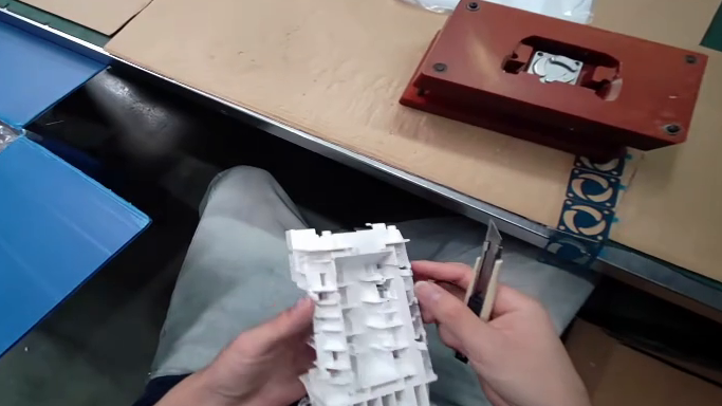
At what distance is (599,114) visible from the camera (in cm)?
30.5

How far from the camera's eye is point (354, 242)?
0.775ft

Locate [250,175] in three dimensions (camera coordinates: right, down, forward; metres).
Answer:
(-0.187, -0.061, 0.544)

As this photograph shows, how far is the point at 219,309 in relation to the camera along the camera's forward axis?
364 millimetres

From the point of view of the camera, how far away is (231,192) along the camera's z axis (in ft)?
1.659

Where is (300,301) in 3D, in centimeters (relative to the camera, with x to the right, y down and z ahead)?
(-4.1, 8.4, 22.5)

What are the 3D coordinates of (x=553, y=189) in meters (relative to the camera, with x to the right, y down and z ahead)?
(0.171, -0.020, 0.361)

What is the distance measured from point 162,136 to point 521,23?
3.155ft

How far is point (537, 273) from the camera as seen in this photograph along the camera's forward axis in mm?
458

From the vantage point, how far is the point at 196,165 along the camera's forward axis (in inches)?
36.36

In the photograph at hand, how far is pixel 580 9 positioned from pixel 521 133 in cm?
20.8

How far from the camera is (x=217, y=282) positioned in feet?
1.285

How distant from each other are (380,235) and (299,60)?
25.3 centimetres

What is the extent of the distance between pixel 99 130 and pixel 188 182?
0.390 metres

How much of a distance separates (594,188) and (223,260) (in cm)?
40.4

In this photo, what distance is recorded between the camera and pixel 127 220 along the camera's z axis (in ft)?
0.871

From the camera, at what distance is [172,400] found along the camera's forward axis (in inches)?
8.93

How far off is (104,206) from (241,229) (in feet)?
0.658
